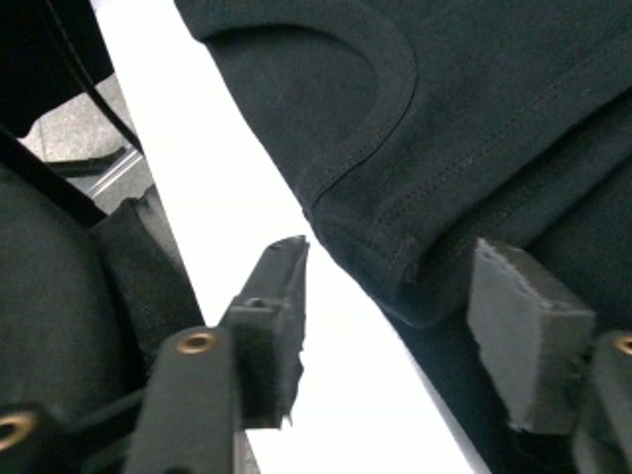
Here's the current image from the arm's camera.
**Give me the depth of point [48, 188].**
I'd estimate 451 mm.

**Could you estimate how far point [514, 107] is from the camera?**
Point [514, 107] sits about 128 mm away.

**How far from the camera would you say point [520, 105] is?**
About 127 mm.

**Tell me the distance from the viewpoint to point [324, 40].**
I'd say 181 mm.

